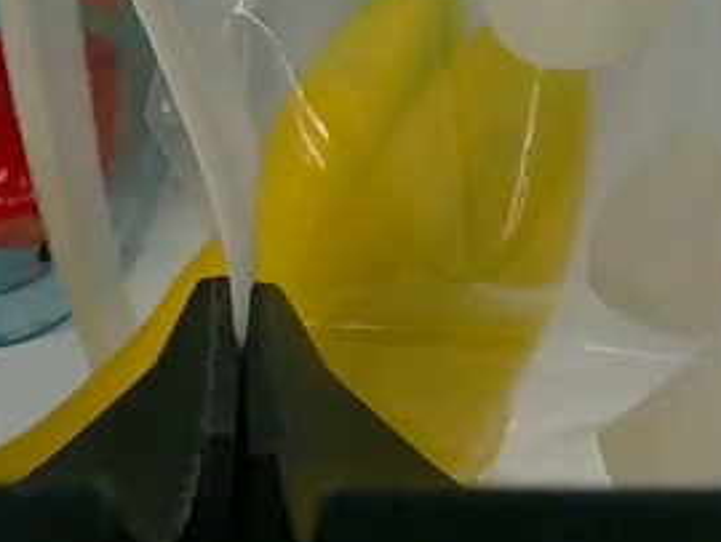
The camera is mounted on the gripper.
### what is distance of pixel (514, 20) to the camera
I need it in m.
0.301m

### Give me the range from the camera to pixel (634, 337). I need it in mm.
325mm

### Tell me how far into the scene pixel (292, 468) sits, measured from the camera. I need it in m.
0.083m

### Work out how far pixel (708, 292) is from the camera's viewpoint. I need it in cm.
32.1cm

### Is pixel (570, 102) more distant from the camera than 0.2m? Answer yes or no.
Yes

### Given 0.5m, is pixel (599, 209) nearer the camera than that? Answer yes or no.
Yes

